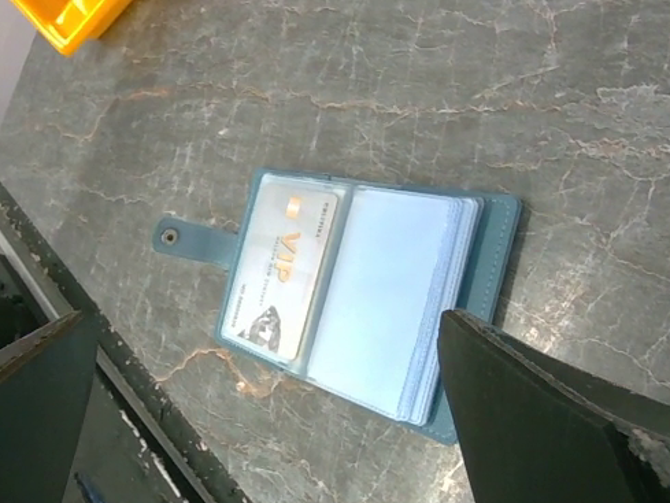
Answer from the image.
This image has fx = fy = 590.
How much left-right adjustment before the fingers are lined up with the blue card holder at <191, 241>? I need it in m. Left: 0.046 m.
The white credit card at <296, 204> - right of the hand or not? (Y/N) Y.
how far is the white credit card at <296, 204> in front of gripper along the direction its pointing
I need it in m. 0.136 m.
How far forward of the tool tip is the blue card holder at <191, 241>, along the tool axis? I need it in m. 0.145 m.
